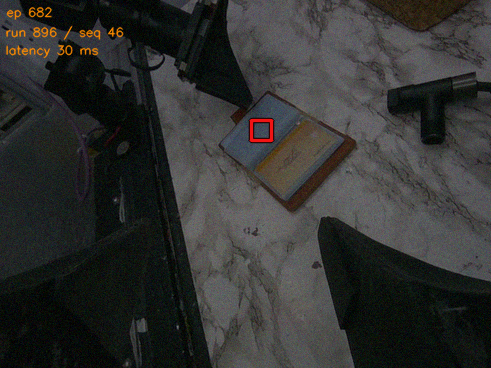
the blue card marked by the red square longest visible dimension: 9.5 cm.
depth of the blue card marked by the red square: 37.8 cm.
